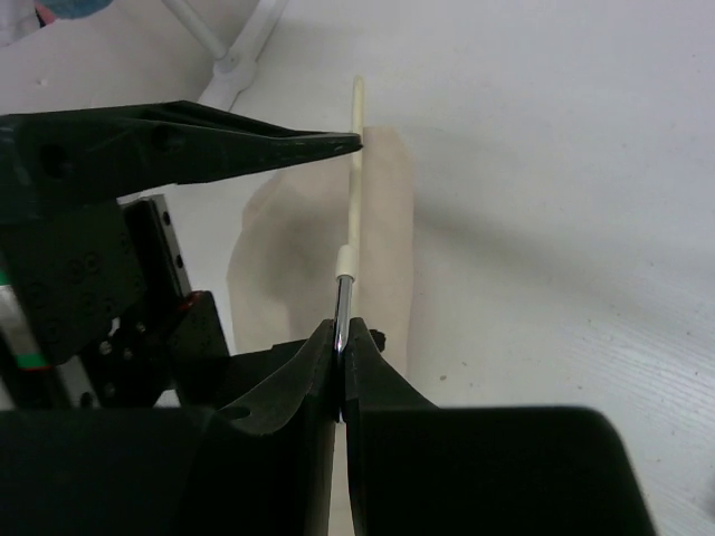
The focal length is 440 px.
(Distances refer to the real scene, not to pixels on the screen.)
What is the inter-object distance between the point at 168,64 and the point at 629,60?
1.945ft

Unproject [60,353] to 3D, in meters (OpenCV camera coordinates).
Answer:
(-0.080, 0.022, 0.117)

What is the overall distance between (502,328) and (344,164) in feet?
0.668

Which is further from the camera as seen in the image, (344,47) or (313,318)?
(344,47)

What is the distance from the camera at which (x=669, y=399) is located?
12.16 inches

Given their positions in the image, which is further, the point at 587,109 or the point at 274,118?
the point at 274,118

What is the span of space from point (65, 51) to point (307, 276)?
52.6 cm

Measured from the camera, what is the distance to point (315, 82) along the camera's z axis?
22.25 inches

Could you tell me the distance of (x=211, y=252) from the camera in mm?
554

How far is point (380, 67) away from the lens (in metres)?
0.524

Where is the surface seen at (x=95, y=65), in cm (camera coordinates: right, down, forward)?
(-34.9, -27.2, 57.7)

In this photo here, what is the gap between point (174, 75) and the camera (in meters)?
0.658

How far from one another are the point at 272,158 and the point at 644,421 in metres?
0.318

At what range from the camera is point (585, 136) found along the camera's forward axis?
391 mm

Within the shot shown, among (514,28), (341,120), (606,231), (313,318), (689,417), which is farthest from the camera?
(341,120)

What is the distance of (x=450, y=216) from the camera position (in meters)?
0.425

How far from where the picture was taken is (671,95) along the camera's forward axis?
0.370 meters
